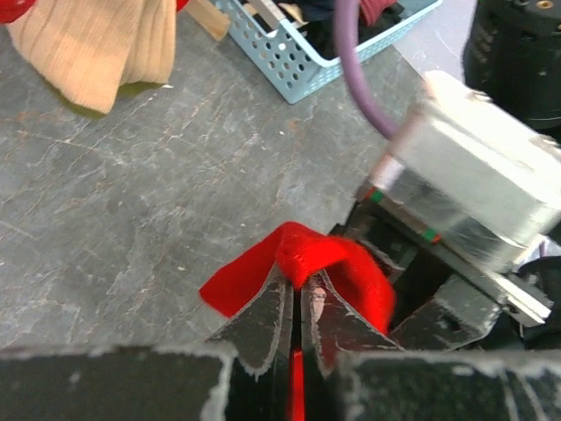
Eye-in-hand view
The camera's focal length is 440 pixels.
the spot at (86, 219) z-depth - 14.0 inches.
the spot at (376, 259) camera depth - 5.9 inches.
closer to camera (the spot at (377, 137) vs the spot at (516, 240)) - The spot at (516, 240).
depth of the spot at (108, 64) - 11.4 inches.
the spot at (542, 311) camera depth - 5.8 inches.
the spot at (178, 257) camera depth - 14.8 inches.
